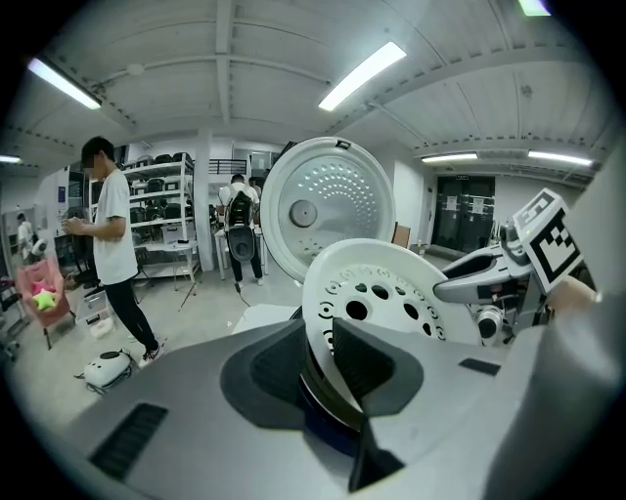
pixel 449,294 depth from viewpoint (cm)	14
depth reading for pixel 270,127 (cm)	230
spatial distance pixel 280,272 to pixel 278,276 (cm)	15
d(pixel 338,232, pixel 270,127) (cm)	321
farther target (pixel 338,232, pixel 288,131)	pixel 288,131
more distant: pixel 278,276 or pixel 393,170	pixel 393,170
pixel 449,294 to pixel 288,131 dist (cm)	342
